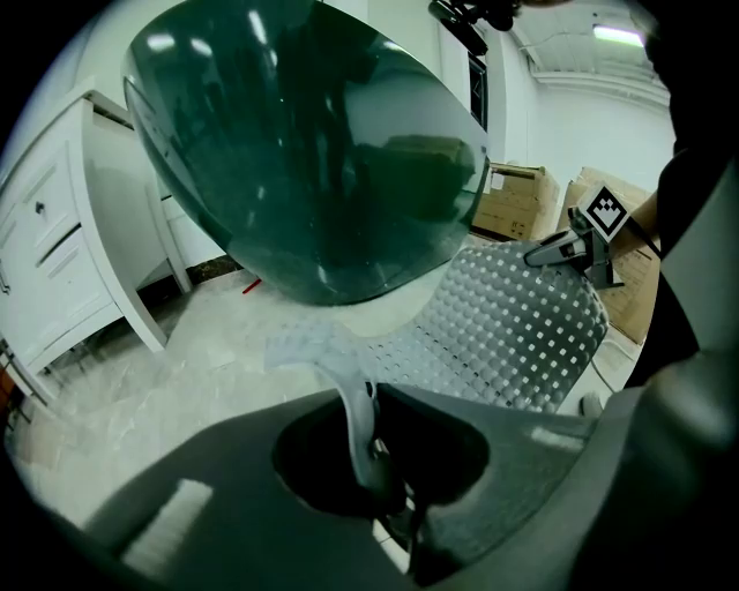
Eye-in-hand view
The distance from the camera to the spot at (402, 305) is 0.50 m.
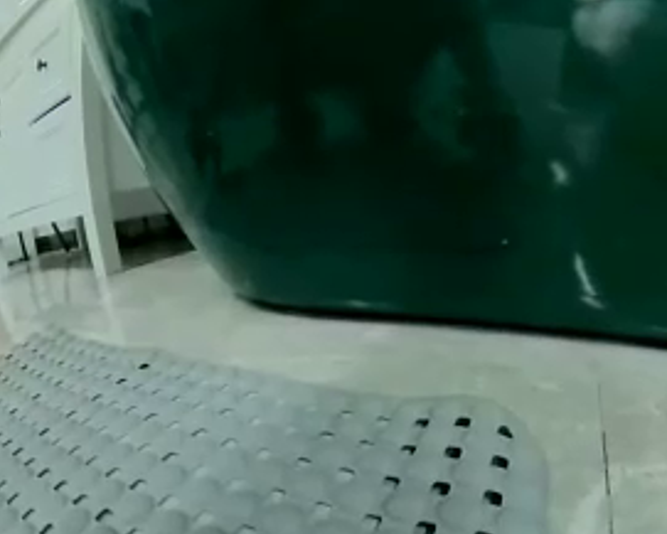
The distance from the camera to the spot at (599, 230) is 0.29 m.
